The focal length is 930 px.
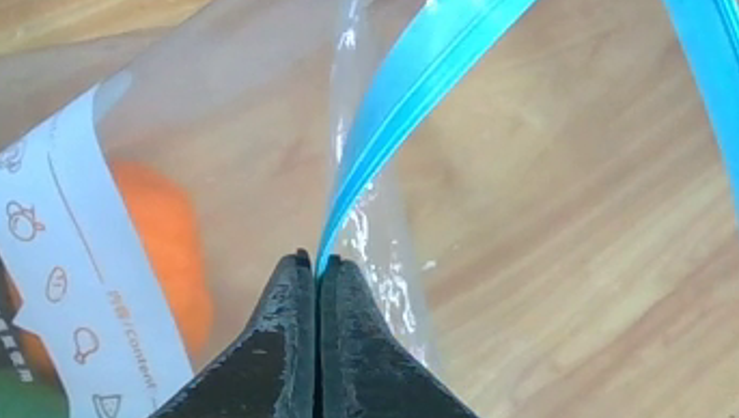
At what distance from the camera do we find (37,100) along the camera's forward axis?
13.45 inches

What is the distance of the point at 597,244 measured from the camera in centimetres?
42.3

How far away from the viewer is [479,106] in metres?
0.42

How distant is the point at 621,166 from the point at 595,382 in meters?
0.11

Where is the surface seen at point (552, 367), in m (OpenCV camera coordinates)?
(0.075, 0.065, 0.392)

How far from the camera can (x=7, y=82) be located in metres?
0.34

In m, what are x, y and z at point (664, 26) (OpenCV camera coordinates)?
(0.152, -0.095, 0.486)

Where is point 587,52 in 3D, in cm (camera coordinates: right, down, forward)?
(10.6, -7.7, 45.9)

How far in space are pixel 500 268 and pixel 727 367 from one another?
11.8 centimetres

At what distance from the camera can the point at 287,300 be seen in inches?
4.89

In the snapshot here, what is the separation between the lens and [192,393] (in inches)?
3.64

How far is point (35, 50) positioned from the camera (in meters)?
0.35

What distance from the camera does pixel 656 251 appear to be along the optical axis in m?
0.43

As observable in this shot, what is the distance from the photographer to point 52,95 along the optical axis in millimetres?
345
